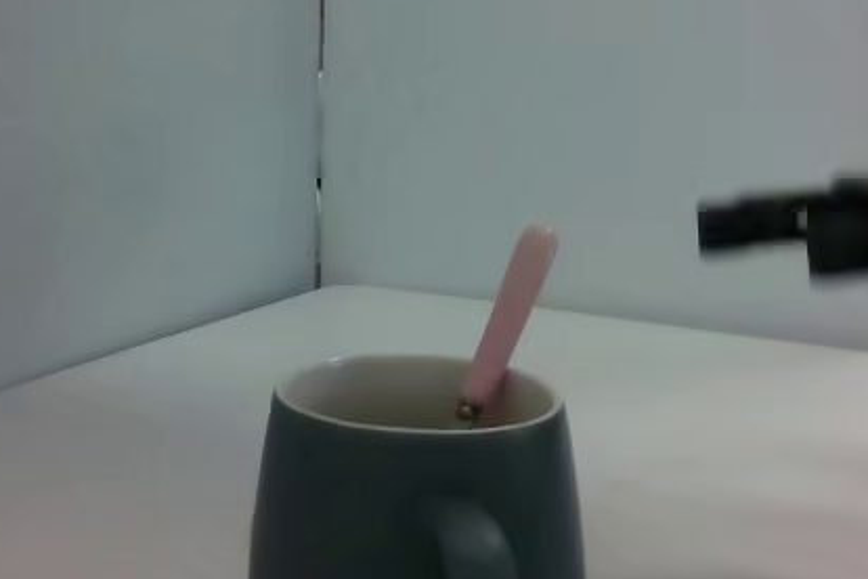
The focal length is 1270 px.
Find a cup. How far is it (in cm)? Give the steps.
Pixel: (411, 506)
Opposite edges: (258, 502), (577, 502)
Apparent size = 577 - 258 = 319 px
True size ≈ 8.1 cm
Depth = focal length · true size / apparent size = 1270 · 8.1 / 319 = 32.2 cm
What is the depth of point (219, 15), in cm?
84.2
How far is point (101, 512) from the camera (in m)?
0.514
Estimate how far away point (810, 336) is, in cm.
81.1
